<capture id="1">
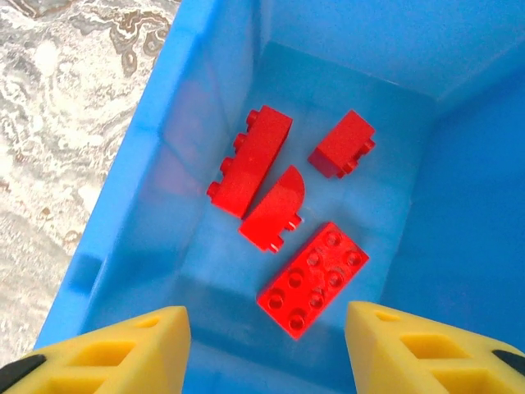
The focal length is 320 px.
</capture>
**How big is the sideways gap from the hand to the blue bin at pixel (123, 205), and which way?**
4.4 centimeters left or so.

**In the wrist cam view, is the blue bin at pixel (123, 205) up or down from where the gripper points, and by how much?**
Looks like 2.8 centimeters up.

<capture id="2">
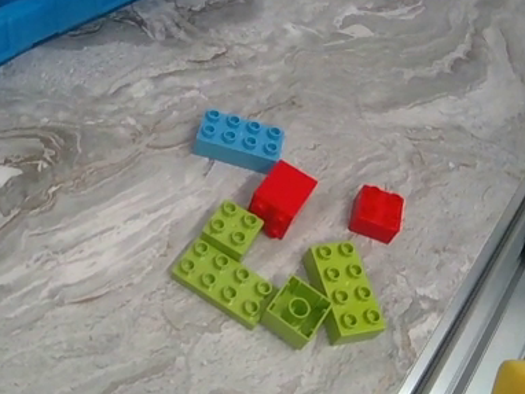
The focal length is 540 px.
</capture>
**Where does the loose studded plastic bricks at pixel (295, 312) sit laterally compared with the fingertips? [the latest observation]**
I'd say 4.8 centimeters right.

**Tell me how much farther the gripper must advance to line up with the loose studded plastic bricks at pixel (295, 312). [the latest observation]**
Looks like 20.7 centimeters.

